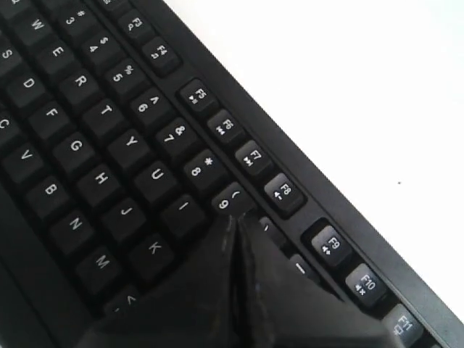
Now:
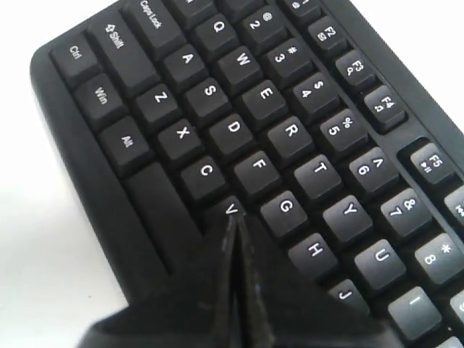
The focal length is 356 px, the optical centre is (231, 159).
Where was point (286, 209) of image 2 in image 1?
[76, 148]
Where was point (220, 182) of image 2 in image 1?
[15, 132]
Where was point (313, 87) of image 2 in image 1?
[100, 43]
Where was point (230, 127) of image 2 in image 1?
[26, 83]
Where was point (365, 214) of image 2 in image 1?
[144, 144]
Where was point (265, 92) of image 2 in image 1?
[57, 51]
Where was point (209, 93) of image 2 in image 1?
[6, 56]
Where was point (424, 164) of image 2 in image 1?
[192, 97]
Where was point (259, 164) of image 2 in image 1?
[52, 112]
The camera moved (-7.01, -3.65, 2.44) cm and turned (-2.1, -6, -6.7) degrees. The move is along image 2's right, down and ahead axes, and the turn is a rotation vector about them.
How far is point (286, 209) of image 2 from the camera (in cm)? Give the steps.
Same point in image 1: (76, 148)
Lens distortion: small
Corrected for the turn = (76, 148) rotated by (2.1, 6, 6.7) degrees = (121, 120)
Disparity in x = 121 - 286 = -165 px
Pixels from centre = 121 - 231 = -110 px
Depth = (focal length * move right - pixels from centre * move ahead) / disparity = (356 * (-7.01) - (-110) * 2.44) / (-165) = (-2495.56 - (-268.4)) / (-165) = -2227.16 / (-165) = 13.5 cm
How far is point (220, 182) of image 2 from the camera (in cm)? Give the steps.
Same point in image 1: (15, 132)
Lens distortion: small
Corrected for the turn = (15, 132) rotated by (2.1, 6, 6.7) degrees = (67, 99)
Disparity in x = 67 - 220 = -153 px
Pixels from centre = 67 - 231 = -164 px
Depth = (focal length * move right - pixels from centre * move ahead) / disparity = (356 * (-7.01) - (-164) * 2.44) / (-153) = (-2495.56 - (-400.16)) / (-153) = -2095.4 / (-153) = 13.7 cm
